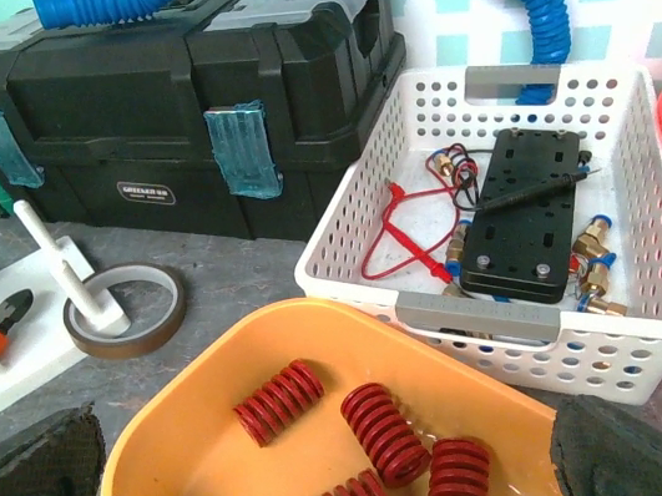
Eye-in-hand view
### Find the depth of the spot at pixel (424, 334).
approximately 0.278 m

### Give an estimate of the distance between the spot at pixel (600, 111) and the spot at pixel (151, 203).
approximately 0.408 m

### the depth at the spot at pixel (342, 404)?
approximately 0.282 m

